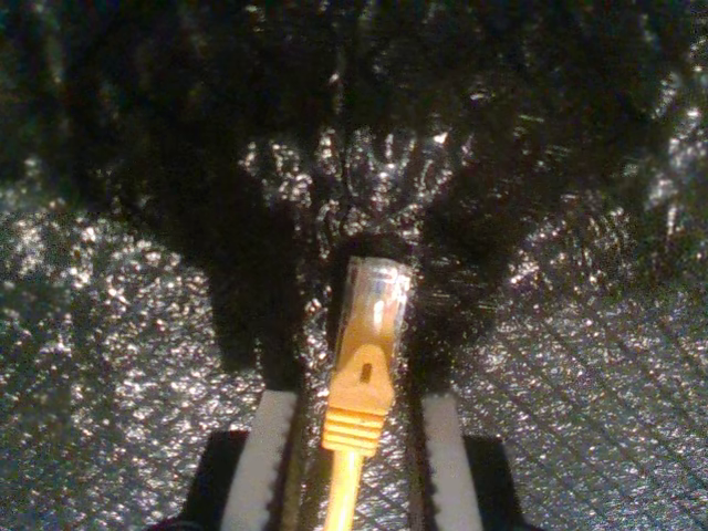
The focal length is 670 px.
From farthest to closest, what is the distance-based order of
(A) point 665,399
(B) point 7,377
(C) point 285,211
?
(A) point 665,399 > (B) point 7,377 > (C) point 285,211

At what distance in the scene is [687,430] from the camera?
6.52 inches

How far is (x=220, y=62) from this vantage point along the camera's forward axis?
95mm

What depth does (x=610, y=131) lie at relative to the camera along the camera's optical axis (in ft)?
0.354

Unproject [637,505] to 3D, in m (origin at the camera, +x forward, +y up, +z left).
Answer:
(0.187, -0.067, -0.076)

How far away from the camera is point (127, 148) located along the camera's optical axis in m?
0.103

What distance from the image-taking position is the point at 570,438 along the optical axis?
0.165m

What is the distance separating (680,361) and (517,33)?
8.9cm

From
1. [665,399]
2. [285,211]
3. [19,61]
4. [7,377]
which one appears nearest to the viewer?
[19,61]

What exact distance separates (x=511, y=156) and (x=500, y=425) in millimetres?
75

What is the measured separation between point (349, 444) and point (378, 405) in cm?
1.0

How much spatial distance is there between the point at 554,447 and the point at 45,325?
0.389 feet

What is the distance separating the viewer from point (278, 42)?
0.094 metres

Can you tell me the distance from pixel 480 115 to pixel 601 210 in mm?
31

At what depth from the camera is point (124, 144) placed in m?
0.102

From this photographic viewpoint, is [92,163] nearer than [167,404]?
Yes

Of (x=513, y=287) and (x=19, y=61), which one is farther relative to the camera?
(x=513, y=287)

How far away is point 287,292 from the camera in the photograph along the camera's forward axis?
0.126 metres

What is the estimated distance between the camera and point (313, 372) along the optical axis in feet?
0.463

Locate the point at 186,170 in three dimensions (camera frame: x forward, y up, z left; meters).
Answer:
(0.106, 0.014, 0.028)

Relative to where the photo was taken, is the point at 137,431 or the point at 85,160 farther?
the point at 137,431

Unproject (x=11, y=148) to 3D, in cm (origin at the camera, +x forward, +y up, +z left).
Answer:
(10.1, 1.7, 5.2)

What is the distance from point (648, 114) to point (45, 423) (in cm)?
13.2
